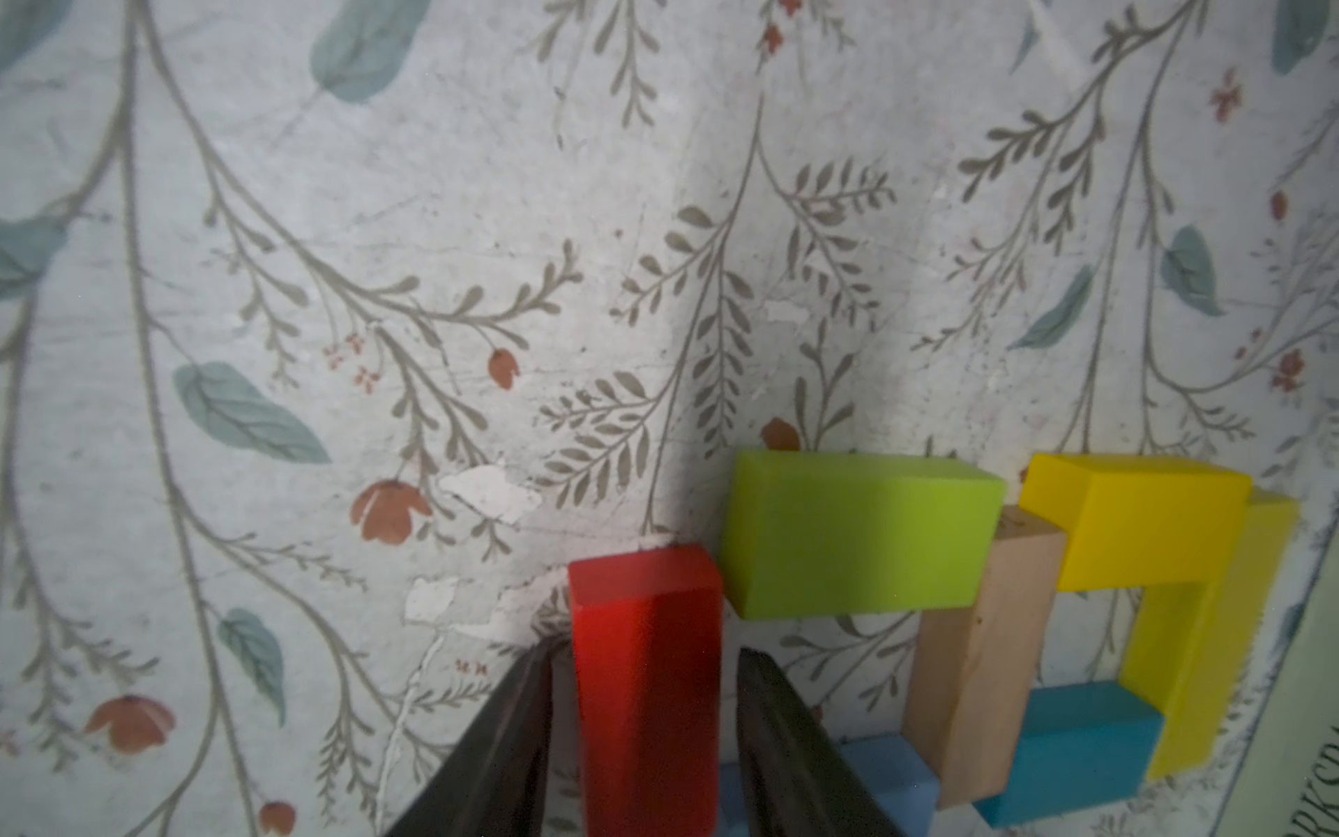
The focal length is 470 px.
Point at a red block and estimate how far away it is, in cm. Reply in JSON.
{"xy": [645, 710], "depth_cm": 9.0}
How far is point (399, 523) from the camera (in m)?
0.09
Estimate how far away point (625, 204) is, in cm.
8.5
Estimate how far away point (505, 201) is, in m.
0.08
